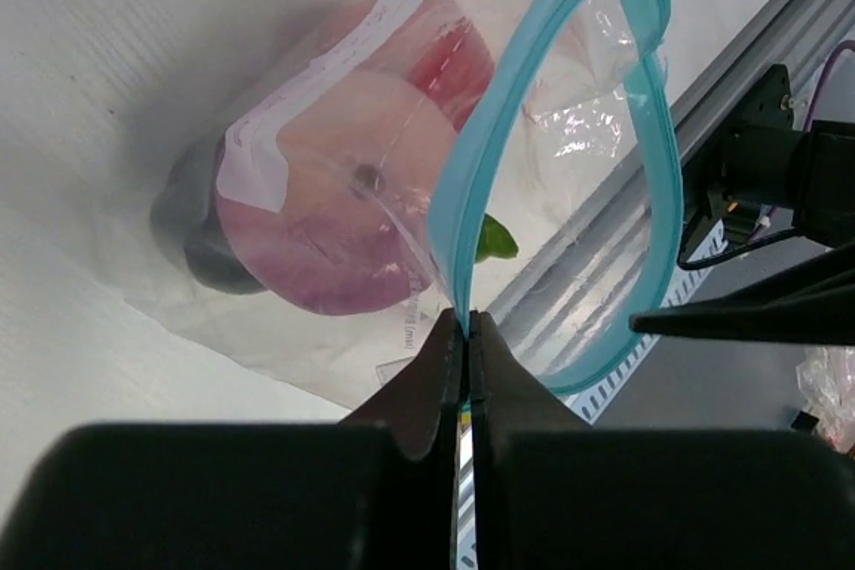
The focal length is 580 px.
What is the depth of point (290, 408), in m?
0.302
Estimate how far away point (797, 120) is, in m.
0.570
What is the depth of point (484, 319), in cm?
13.1
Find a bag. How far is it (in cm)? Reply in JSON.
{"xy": [331, 273], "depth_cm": 19.3}
